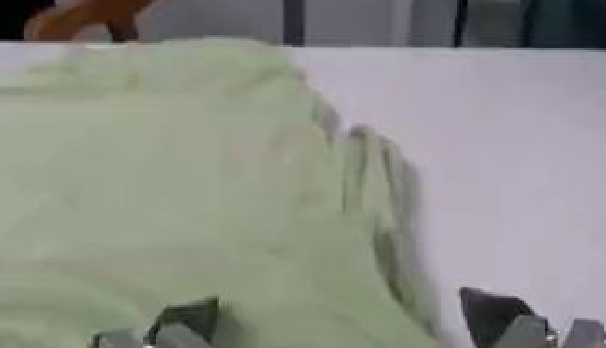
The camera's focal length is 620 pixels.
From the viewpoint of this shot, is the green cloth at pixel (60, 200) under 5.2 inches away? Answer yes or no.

No.

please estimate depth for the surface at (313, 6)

Approximately 70.3 inches.

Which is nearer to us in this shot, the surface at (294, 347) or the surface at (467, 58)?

The closer one is the surface at (294, 347).

